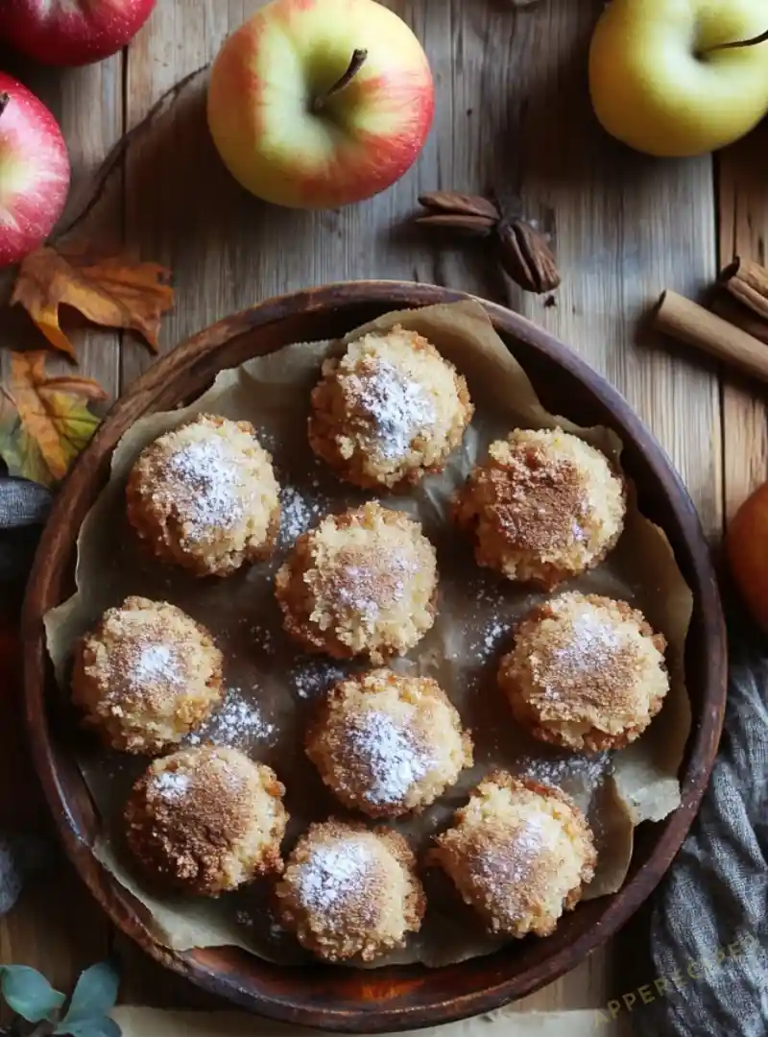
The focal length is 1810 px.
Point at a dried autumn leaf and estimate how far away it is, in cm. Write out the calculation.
Location: (93, 292)
Opposite edges: (14, 285), (172, 300)
Size in the image = sqrt((172 - 14)**2 + (300 - 285)**2) = 159 px
Real size ~ 5.6 cm
Depth = focal length * real size / size in the image = 1810 * 5.6 / 159 = 63.7 cm
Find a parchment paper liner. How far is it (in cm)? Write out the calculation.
Location: (440, 649)
Opposite edges: (87, 519), (678, 763)
Size in the image = sqrt((678 - 87)**2 + (763 - 519)**2) = 639 px
Real size ~ 21.8 cm
Depth = focal length * real size / size in the image = 1810 * 21.8 / 639 = 61.7 cm
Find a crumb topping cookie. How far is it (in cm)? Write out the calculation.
Location: (541, 507)
Opposite edges: (454, 516), (624, 499)
Size in the image = sqrt((624 - 454)**2 + (516 - 499)**2) = 171 px
Real size ~ 5.7 cm
Depth = focal length * real size / size in the image = 1810 * 5.7 / 171 = 60.3 cm
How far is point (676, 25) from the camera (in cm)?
62.0
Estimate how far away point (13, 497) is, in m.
0.619
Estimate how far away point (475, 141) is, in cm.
65.7
